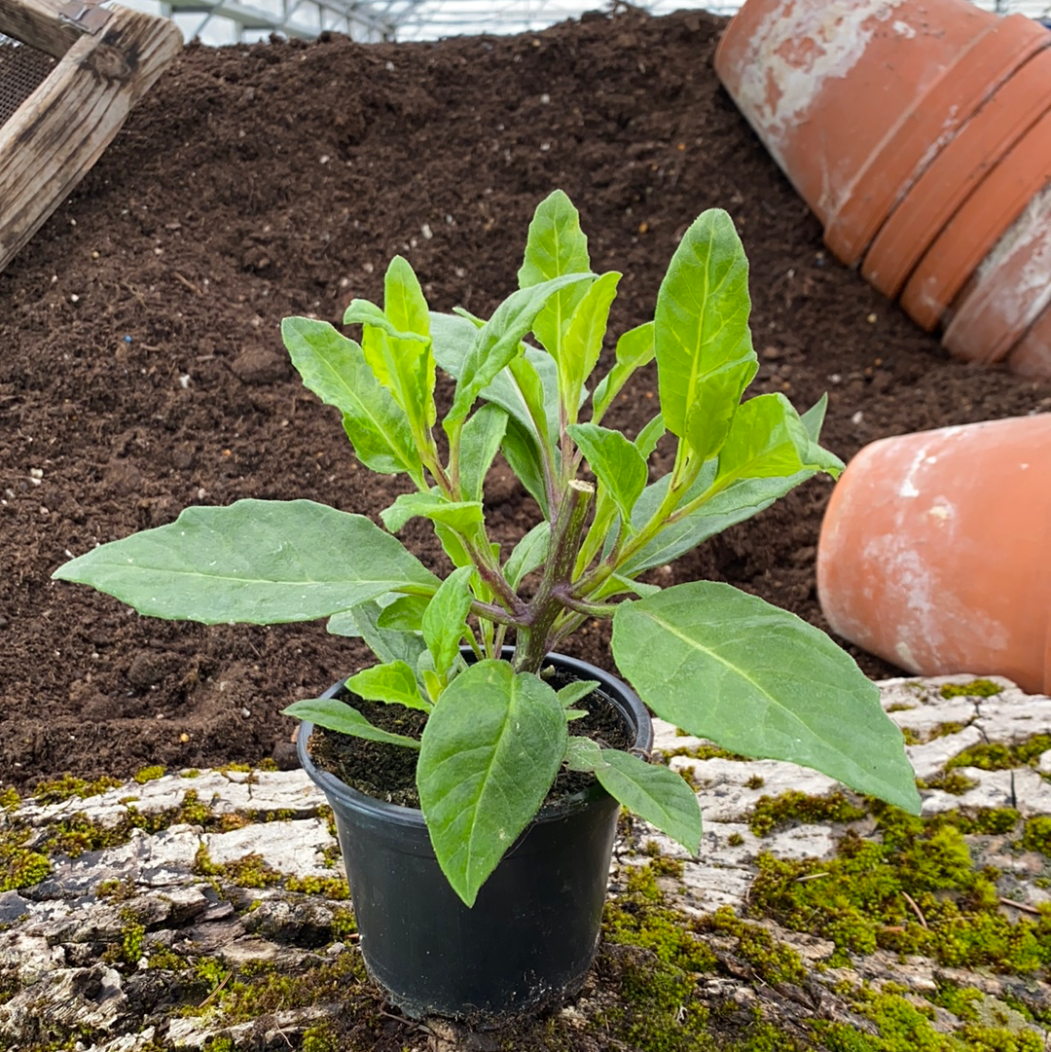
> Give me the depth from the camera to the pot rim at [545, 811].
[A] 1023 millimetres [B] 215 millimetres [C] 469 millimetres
[C]
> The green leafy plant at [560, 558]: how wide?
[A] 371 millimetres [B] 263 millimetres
[B]
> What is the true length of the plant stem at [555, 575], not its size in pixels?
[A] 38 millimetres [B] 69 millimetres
[B]
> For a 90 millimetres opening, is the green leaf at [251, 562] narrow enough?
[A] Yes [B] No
[A]
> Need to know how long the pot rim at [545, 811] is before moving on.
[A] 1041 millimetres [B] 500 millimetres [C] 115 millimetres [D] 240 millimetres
[C]
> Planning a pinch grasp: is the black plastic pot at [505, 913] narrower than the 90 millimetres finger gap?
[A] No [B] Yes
[A]
